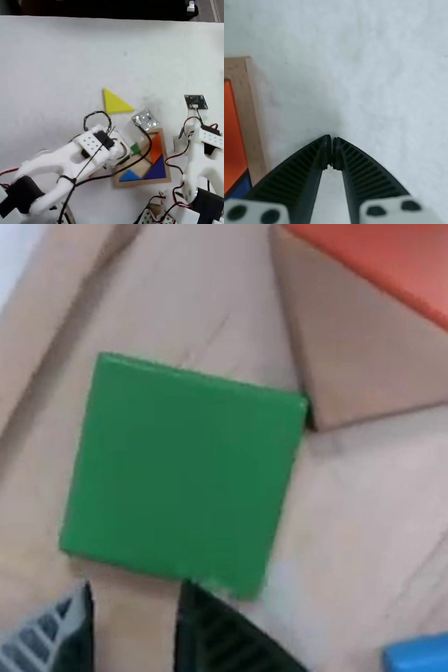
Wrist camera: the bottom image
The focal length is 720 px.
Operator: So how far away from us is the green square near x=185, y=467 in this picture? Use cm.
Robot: 12.4 cm
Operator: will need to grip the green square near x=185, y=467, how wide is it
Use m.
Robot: 0.036 m
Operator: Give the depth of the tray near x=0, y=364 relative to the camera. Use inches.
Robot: 4.9 in
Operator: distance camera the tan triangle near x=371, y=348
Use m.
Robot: 0.118 m
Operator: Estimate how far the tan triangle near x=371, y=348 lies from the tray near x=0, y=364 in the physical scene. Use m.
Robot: 0.062 m
